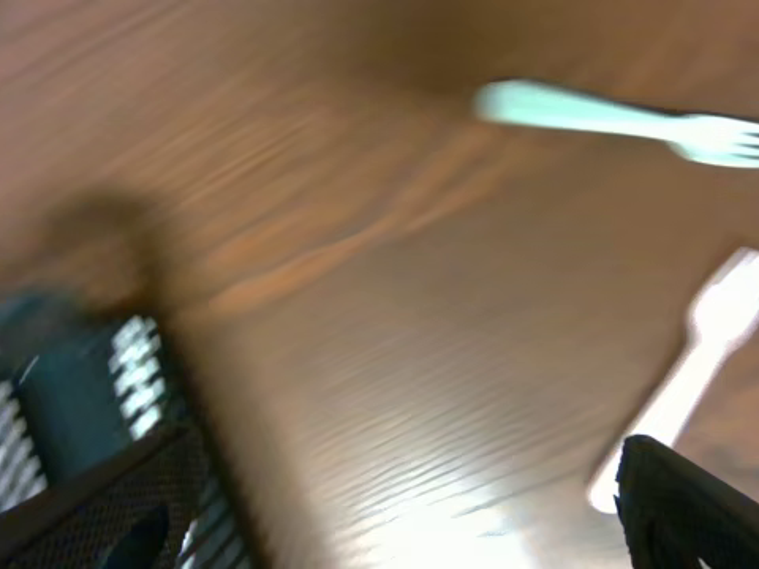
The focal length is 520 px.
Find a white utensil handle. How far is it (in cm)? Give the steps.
Pixel: (661, 419)
Edge pixels: (640, 412), (676, 439)
Size in pixels = √((676 − 640)² + (439 − 412)²) = 45 px
Real size ≈ 2.4 cm
Depth = focal length × real size ÷ size in pixels = 520 × 2.4 ÷ 45 = 27.7 cm
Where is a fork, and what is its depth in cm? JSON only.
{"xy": [736, 297], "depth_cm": 27.4}
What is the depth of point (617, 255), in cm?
28.2
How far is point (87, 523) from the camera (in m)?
0.065
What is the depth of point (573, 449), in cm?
28.6
